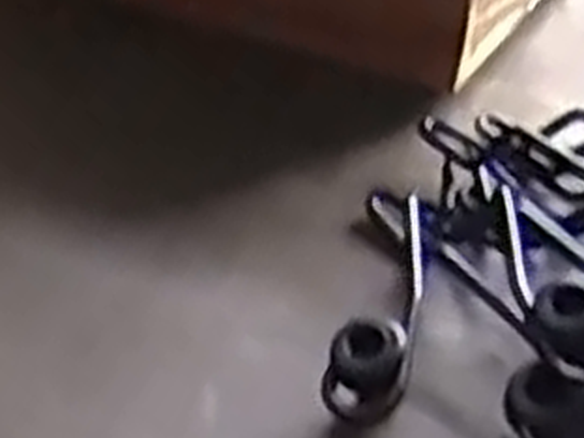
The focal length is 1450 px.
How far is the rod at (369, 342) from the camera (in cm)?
62.4
